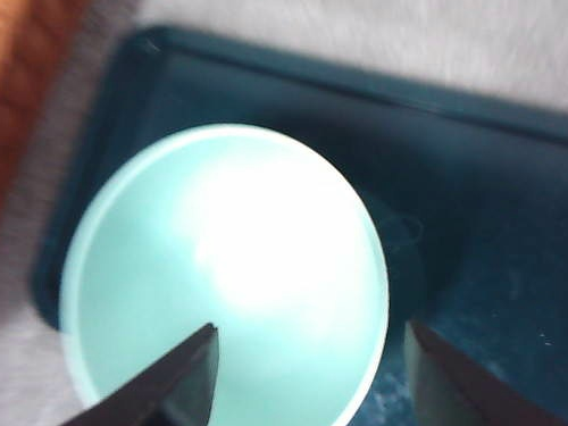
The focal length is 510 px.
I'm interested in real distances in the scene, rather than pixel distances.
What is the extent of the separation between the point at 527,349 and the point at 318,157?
111mm

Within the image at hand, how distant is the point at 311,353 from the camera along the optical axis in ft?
0.70

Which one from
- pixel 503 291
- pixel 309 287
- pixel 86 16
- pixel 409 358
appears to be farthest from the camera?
pixel 86 16

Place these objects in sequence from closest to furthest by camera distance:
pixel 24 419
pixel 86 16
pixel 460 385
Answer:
pixel 460 385
pixel 24 419
pixel 86 16

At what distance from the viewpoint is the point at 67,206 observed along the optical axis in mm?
272

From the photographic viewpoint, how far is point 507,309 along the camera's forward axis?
7.76 inches

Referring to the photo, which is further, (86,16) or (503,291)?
(86,16)

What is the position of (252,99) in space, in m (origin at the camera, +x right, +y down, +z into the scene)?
(-0.015, -0.054, 0.246)

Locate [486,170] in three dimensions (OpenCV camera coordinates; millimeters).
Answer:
(83, -17, 206)

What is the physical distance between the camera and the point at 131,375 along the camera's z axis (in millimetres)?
202

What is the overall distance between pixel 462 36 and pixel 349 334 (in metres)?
0.14

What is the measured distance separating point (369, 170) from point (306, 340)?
3.08 inches

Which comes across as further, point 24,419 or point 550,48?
point 24,419

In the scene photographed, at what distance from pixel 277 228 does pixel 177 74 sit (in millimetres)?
98

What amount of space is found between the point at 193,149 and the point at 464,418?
14.2cm

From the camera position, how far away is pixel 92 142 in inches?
10.75

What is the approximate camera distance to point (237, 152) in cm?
19.8

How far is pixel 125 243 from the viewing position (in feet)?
0.70

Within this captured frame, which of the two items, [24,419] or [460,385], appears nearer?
[460,385]

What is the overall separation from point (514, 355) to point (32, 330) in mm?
233

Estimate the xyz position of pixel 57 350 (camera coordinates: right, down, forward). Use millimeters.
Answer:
(-115, 70, 266)

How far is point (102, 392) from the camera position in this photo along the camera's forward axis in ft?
0.62

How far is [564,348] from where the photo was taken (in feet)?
0.62
